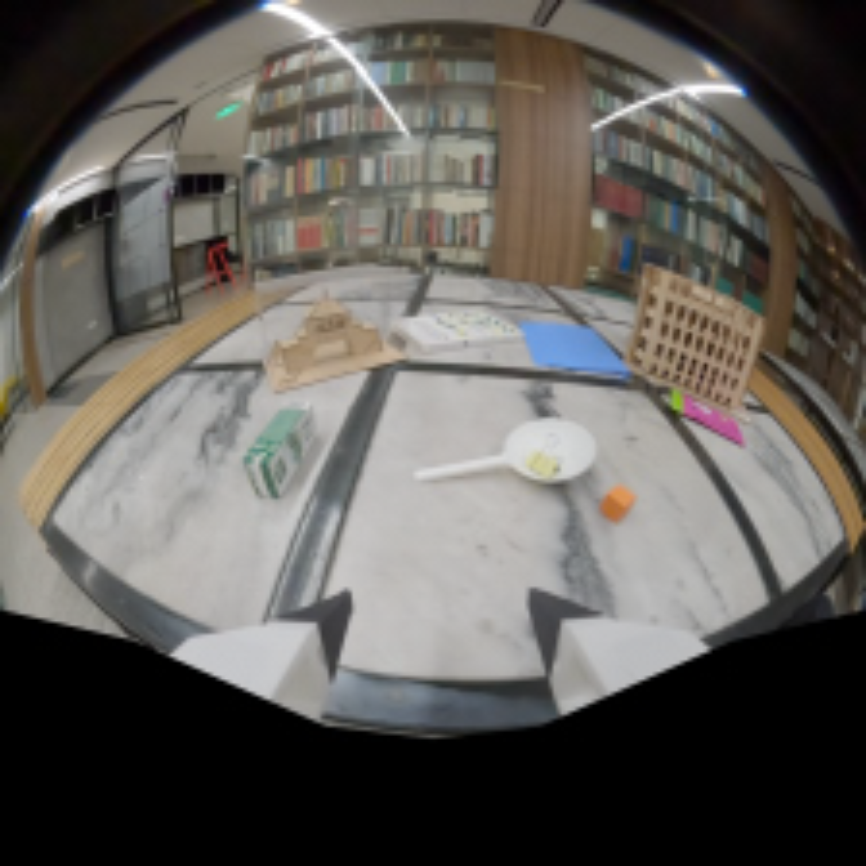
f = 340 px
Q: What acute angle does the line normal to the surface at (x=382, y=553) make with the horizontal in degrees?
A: 90
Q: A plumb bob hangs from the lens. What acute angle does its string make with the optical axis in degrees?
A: 55
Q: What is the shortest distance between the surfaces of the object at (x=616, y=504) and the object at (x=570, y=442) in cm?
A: 5
